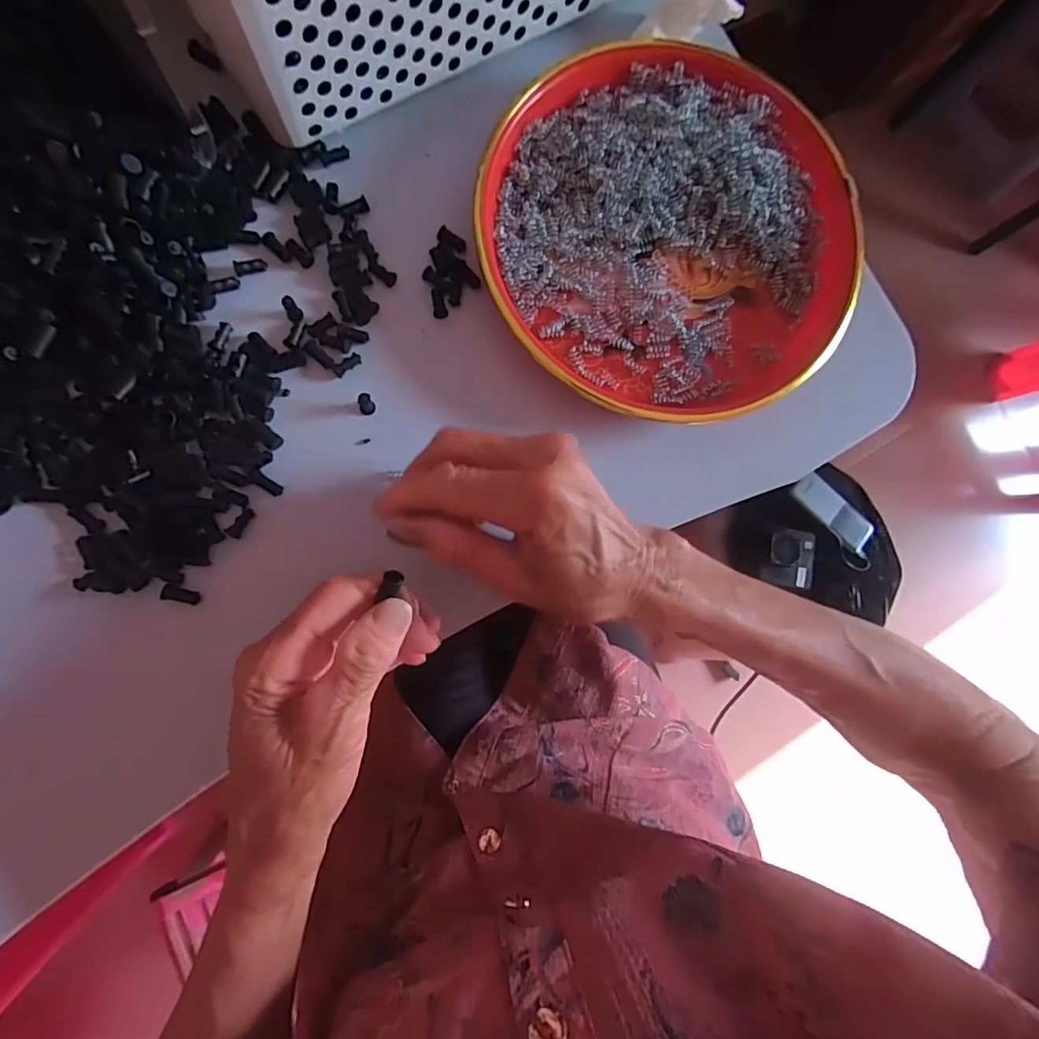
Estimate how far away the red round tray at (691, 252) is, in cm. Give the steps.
Endpoints: (474, 229), (862, 229)
Physical span: about 22.6 cm
Span in pixels = 862 - 474 = 388 px
Focal length: about 520 px
Distance = focal length * physical span / span in pixels = 520 * 22.6 / 388 = 30.3 cm
